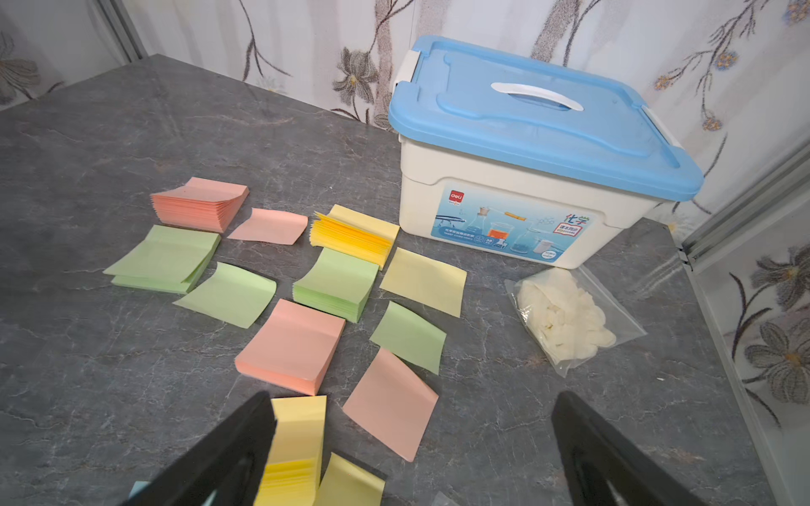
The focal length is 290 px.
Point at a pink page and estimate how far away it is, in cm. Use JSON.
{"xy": [389, 405], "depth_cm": 28.6}
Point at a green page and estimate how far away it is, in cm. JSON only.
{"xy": [403, 334], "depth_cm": 33.2}
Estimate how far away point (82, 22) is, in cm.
54.4
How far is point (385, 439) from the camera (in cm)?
26.6
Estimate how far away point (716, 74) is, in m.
0.41
